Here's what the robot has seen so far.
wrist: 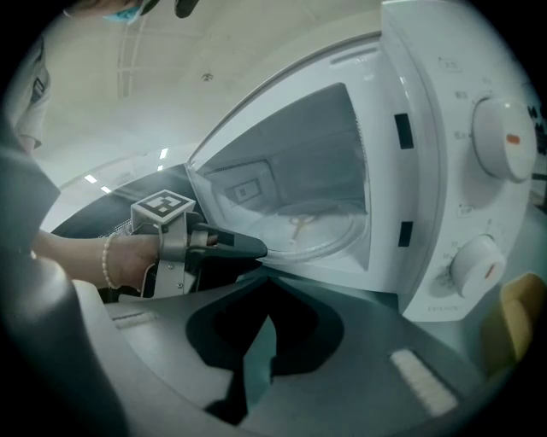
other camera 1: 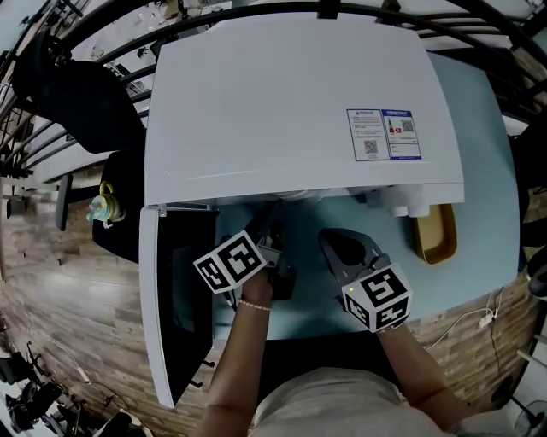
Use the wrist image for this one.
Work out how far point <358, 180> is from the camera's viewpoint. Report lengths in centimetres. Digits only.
29.4
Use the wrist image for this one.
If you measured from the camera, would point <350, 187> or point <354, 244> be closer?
point <354, 244>
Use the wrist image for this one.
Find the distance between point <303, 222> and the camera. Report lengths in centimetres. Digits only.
27.7
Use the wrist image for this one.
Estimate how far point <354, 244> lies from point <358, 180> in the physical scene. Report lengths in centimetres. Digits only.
21.6
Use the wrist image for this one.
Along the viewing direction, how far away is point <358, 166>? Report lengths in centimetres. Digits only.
27.6
